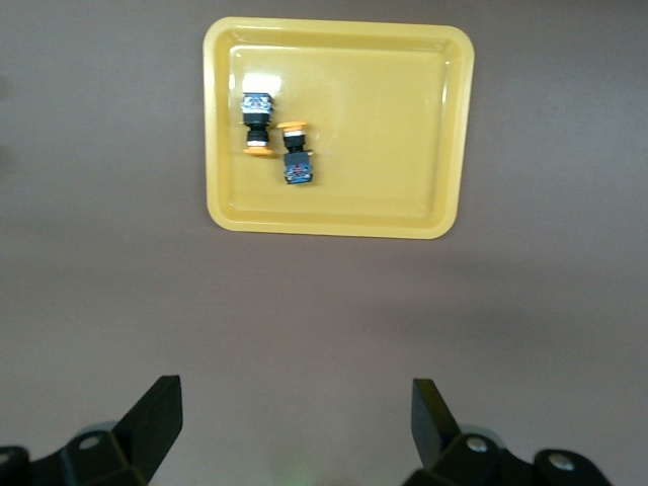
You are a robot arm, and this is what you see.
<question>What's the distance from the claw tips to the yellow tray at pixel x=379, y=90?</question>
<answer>448 millimetres</answer>
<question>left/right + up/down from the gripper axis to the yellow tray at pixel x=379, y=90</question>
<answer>84 millimetres to the right, 221 millimetres up</answer>
